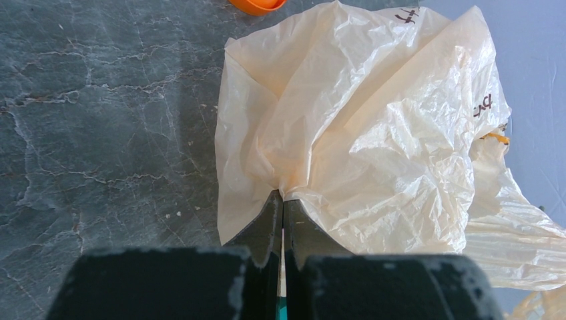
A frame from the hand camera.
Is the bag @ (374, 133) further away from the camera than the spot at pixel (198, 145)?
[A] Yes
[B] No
B

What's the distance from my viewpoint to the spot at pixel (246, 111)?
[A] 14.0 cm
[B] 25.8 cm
A

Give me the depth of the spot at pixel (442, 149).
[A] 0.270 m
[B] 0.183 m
B

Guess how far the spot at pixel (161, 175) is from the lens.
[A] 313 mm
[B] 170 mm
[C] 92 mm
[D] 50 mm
B

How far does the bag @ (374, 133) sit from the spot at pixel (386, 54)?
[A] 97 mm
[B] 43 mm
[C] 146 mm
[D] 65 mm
B

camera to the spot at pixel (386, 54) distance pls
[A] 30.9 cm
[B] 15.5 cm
B

